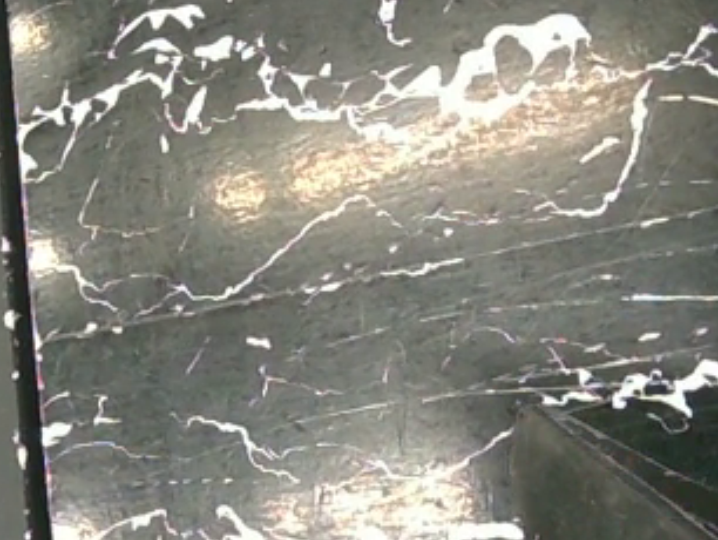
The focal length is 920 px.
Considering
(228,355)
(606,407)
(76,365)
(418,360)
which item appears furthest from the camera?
(76,365)

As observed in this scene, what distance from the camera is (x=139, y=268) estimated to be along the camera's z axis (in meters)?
0.308

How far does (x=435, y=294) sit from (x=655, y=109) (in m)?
0.076

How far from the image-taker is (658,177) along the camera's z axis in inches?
9.89

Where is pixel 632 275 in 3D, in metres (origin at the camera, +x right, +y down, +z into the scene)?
(0.071, 0.002, 0.251)

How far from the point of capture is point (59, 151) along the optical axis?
12.89 inches

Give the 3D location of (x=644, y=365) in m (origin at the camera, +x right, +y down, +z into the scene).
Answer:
(0.073, 0.025, 0.247)

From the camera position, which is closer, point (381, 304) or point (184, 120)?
point (381, 304)

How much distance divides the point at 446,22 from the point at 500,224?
0.208ft

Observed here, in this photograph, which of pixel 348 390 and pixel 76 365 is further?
pixel 76 365

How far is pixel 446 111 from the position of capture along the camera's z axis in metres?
0.275

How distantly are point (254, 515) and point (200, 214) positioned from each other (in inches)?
3.89

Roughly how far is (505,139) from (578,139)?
20 millimetres

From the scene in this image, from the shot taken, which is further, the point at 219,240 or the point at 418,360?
the point at 219,240

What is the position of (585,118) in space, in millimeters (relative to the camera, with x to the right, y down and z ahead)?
(61, -41, 260)

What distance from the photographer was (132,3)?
1.061ft

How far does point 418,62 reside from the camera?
280 mm

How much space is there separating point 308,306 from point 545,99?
91 millimetres

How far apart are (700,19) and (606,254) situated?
65 millimetres

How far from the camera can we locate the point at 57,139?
1.078ft

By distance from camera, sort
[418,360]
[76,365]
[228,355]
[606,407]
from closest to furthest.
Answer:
[606,407]
[418,360]
[228,355]
[76,365]

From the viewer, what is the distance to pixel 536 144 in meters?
0.264

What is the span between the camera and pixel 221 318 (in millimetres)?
294
